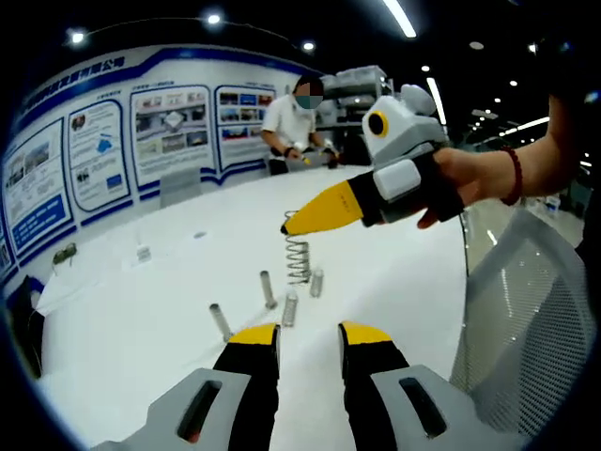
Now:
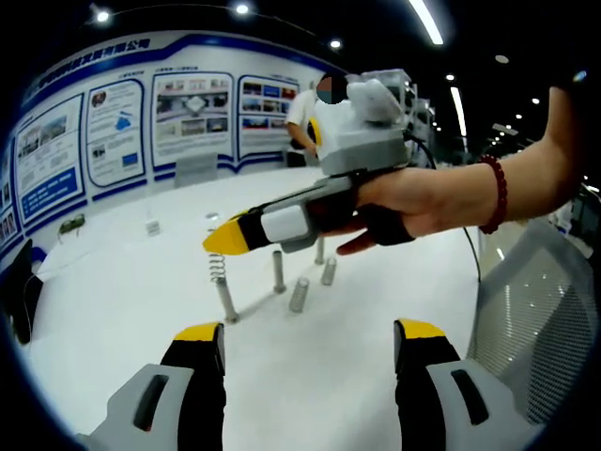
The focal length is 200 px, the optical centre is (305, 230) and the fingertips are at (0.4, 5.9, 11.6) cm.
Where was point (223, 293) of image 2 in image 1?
[217, 317]
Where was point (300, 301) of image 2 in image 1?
[291, 315]
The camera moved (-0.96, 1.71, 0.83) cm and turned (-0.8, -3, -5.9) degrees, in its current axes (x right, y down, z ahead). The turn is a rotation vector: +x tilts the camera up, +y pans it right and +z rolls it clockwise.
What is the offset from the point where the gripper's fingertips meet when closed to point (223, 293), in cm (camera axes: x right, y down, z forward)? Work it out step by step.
In image 1: (217, 317)
Lens distortion: too large to triangulate
Depth by eye ≈ 18.2 cm
Right of the camera ≈ -8.3 cm
Down from the camera ≈ 6.4 cm
Offset = (right, down, depth) − fingertips = (-8.3, 6.4, 18.2) − (0.4, 5.9, 11.6) = (-8.7, 0.5, 6.6) cm
Would closing now pinch that exact spot? no
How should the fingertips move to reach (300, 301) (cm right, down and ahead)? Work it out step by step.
In image 1: (291, 315)
Lens distortion: small
With the camera's turn undone = (291, 315) rotated by (0.8, 3, 5.9) degrees = (293, 310)
Shift in y = 310 − 301 = 9 px, too small to triangulate
Depth by eye ≈ 23.3 cm
Right of the camera ≈ -0.6 cm
Down from the camera ≈ 8.7 cm
Offset = (right, down, depth) − fingertips = (-0.6, 8.7, 23.3) − (0.4, 5.9, 11.6) = (-1.0, 2.8, 11.7) cm
Would closing now pinch that exact spot? no
